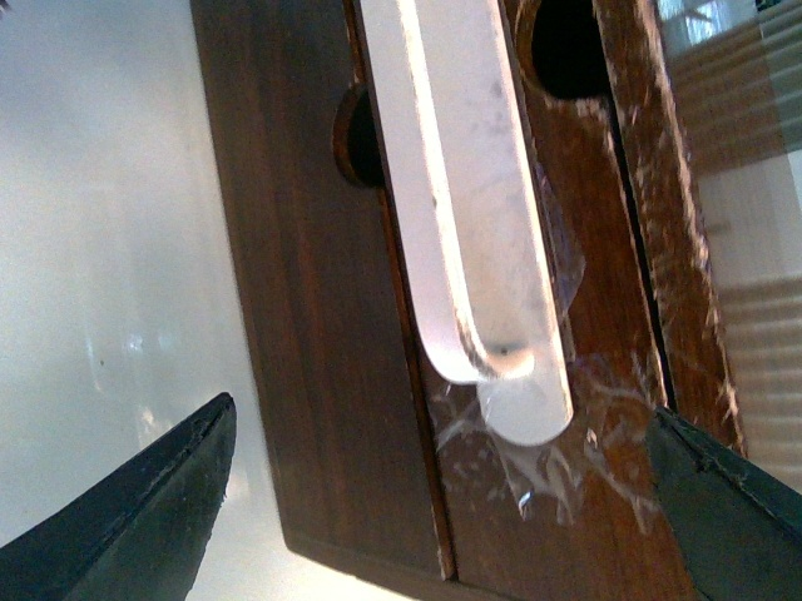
the drawer at <587, 226> lateral offset from jaws ... 4.1 cm to the right.
Hand cam up/down from the tool axis for the drawer at <587, 226> ... Up.
TCP approach distance the drawer at <587, 226> ... 4.8 cm.
